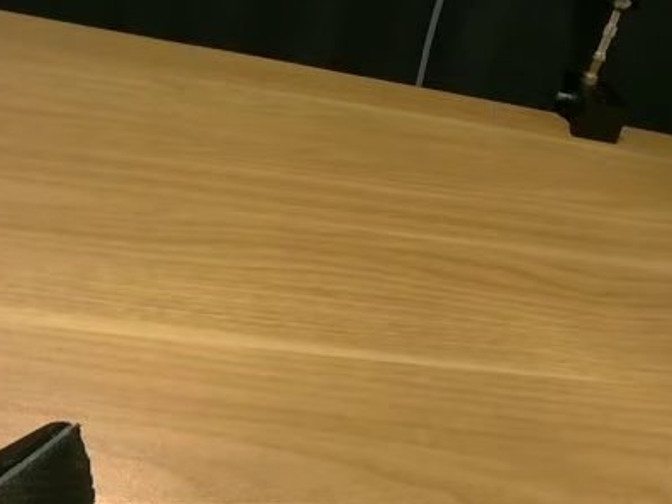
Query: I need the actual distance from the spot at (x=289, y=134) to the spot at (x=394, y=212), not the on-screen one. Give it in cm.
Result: 11.1
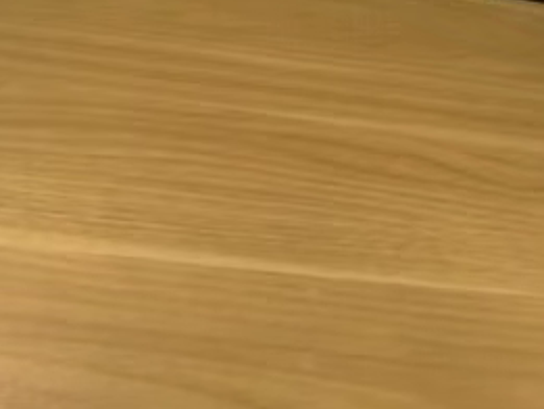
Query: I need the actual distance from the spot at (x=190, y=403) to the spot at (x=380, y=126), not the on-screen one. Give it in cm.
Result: 20.0
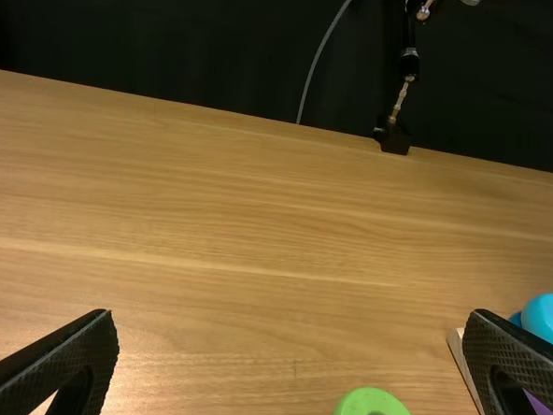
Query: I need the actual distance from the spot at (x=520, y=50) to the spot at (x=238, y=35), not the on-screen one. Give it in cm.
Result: 50.9
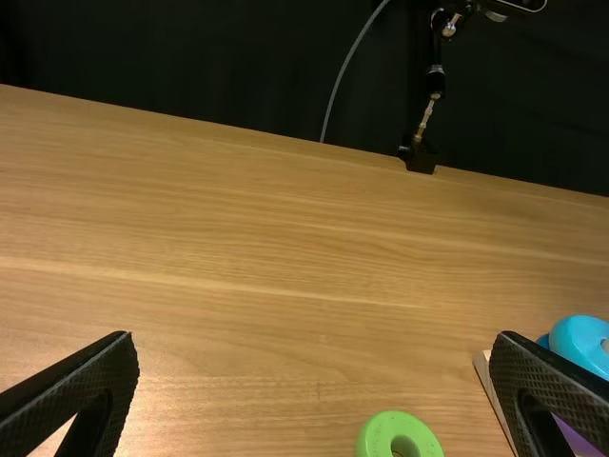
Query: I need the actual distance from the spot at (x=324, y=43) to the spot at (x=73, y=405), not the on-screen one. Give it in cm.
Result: 64.2
